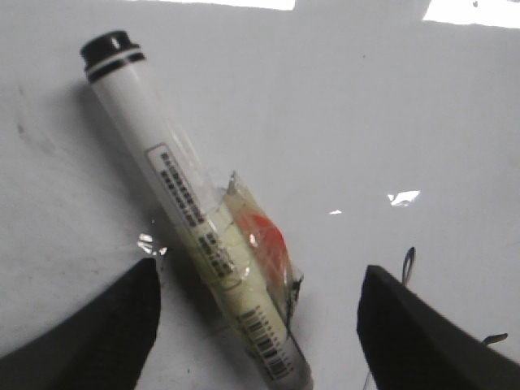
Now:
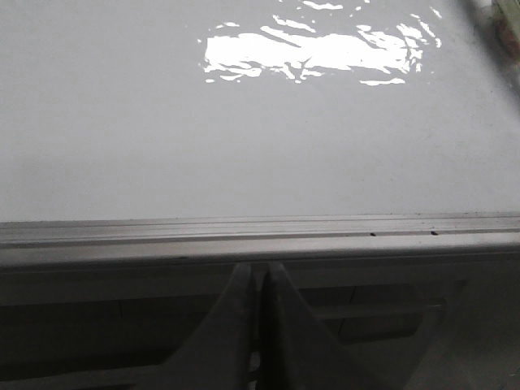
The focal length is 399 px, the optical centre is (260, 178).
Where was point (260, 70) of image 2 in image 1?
out of view
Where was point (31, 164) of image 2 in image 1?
out of view
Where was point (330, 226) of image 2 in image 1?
out of view
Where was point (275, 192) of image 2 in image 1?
out of view
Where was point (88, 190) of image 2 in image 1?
out of view
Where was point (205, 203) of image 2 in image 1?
out of view
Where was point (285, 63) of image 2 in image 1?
out of view
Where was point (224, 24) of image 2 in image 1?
out of view
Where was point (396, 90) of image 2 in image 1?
out of view
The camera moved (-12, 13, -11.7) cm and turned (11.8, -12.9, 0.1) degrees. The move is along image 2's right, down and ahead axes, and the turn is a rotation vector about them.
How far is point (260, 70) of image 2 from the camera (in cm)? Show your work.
Match in image 1: out of view, so can't triangulate
Depth ≈ 20.7 cm
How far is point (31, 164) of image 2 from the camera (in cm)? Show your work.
Match in image 1: out of view, so can't triangulate
Depth ≈ 18.1 cm
